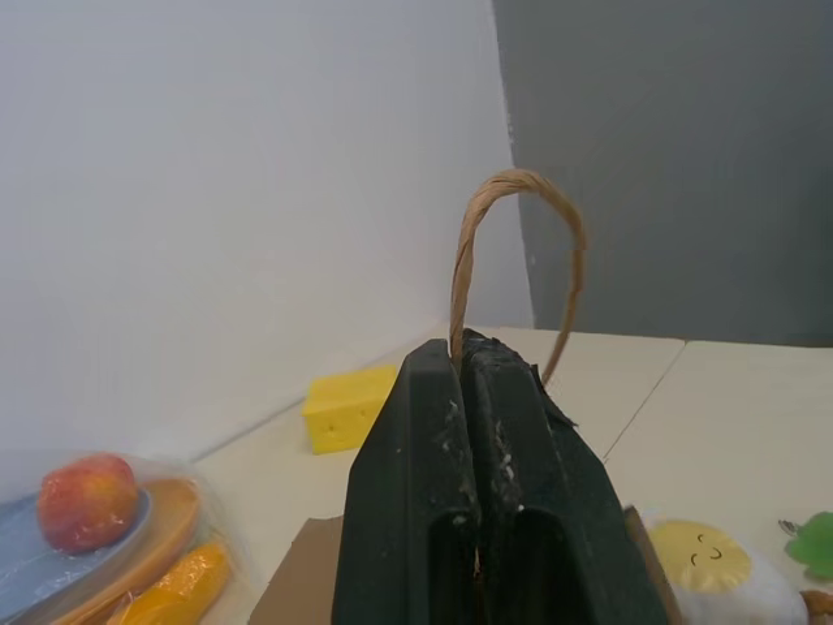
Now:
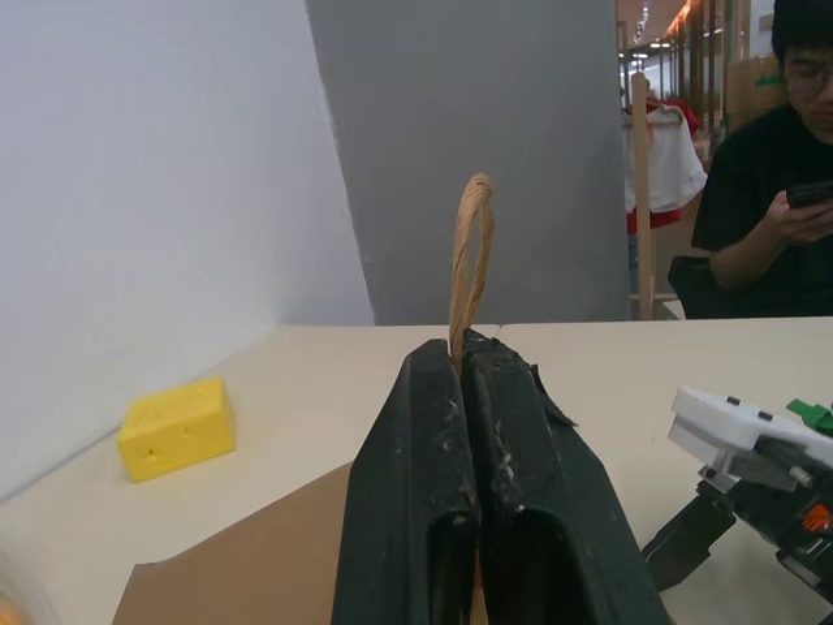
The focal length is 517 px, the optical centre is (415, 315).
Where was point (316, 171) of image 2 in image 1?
[489, 170]
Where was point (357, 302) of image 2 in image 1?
[518, 303]
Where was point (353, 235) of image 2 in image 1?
[519, 235]
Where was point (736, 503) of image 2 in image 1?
out of view
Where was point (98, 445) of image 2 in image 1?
[283, 415]
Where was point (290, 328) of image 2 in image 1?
hidden
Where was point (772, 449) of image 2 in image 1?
out of view
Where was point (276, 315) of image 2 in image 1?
[441, 310]
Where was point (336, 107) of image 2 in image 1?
[513, 106]
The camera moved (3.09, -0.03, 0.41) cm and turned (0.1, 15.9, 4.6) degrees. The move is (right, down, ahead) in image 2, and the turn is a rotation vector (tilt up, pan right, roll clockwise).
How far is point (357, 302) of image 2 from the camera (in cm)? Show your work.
Same point in image 1: (518, 303)
Lens distortion: small
Without the rotation = (518, 303) rotated by (-0.1, -15.9, -4.6) degrees = (372, 302)
Disparity in x = 372 - 357 = 15 px
Pixels from centre = 372 - 415 = -43 px
Depth = (focal length · move right - pixels from centre · move ahead) / disparity = (517 · 3.09 - (-43) · 0.41) / 15 = (1597.53 - (-17.63)) / 15 = 1615.16 / 15 = 107.7 cm
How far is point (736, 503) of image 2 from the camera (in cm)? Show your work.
Same point in image 1: out of view, so can't triangulate
Depth ≈ 23.7 cm
